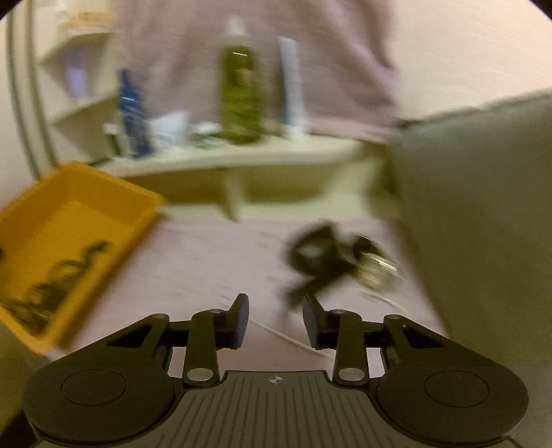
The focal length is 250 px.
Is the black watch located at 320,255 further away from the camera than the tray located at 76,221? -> no
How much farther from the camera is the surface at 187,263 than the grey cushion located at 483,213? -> about 5.5 inches
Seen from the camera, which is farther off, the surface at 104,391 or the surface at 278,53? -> the surface at 278,53
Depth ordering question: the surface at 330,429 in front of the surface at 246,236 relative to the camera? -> yes
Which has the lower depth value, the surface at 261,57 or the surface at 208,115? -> the surface at 261,57
